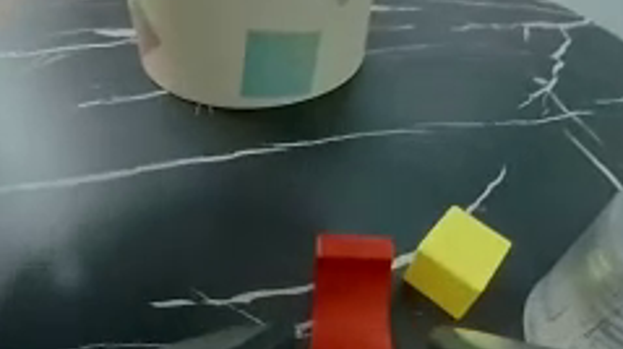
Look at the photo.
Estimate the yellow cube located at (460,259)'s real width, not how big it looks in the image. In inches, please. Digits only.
1.2

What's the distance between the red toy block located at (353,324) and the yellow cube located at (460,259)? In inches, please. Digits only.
2.0

